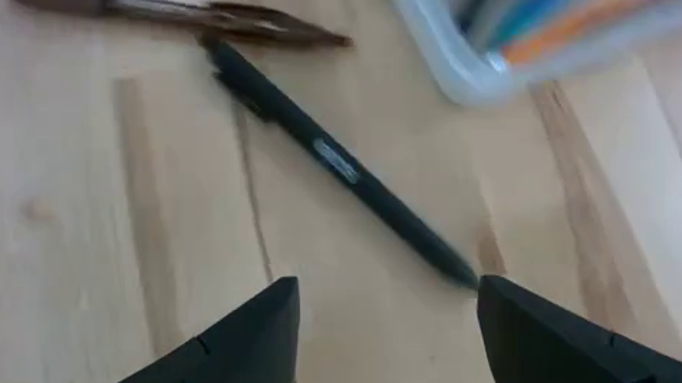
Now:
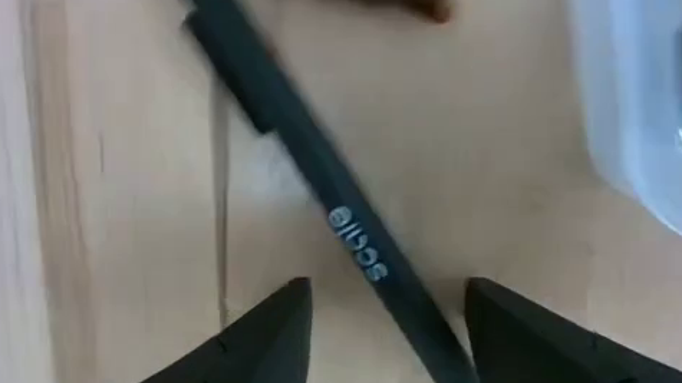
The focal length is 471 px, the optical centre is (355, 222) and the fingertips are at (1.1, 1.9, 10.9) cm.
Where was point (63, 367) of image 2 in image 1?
[155, 323]
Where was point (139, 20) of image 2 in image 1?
[185, 81]
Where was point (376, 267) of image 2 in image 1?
[352, 172]
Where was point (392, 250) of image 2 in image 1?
[358, 165]
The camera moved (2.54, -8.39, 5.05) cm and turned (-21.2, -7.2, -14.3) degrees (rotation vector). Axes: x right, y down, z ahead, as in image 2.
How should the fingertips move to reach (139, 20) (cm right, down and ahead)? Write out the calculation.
Same point in image 1: (185, 81)
Lens distortion: small
With the camera's turn undone = (185, 81) rotated by (21.2, 7.2, 14.3) degrees = (290, -174)
Shift in y = -174 - 20 = -194 px
Pixels from centre = -174 - 222 = -396 px
Depth = (focal length * move down - pixels from centre * move ahead) / shift = (471 * (-8.39) - (-396) * 5.05) / (-194) = (-3951.69 - (-1999.8)) / (-194) = -1951.89 / (-194) = 10.1 cm
Right of the camera = (x - centre x) * depth / focal length = (139 - 355) * 10.1 / 471 = -4.6 cm
Down from the camera = (y - centre y) * depth / focal length = (20 - 222) * 10.1 / 471 = -4.3 cm
Offset = (right, down, depth) - fingertips = (-4.6, -4.3, 10.1) - (1.1, 1.9, 10.9) = (-5.7, -6.2, -0.8) cm
Between the fingers? no
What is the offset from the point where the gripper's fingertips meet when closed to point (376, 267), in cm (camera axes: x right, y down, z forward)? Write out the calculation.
Same point in image 1: (352, 172)
Lens distortion: small
With the camera's turn undone = (352, 172) rotated by (21.2, 7.2, 14.3) degrees = (453, -11)
Shift in y = -11 - 267 = -278 px
Pixels from centre = -11 - 222 = -233 px
Depth = (focal length * move down - pixels from centre * move ahead) / shift = (471 * (-8.39) - (-233) * 5.05) / (-278) = (-3951.69 - (-1176.65)) / (-278) = -2775.04 / (-278) = 10.0 cm
Right of the camera = (x - centre x) * depth / focal length = (376 - 355) * 10.0 / 471 = 0.4 cm
Down from the camera = (y - centre y) * depth / focal length = (267 - 222) * 10.0 / 471 = 1.0 cm
Offset = (right, down, depth) - fingertips = (0.4, 1.0, 10.0) - (1.1, 1.9, 10.9) = (-0.7, -0.9, -0.9) cm
Between the fingers? maybe
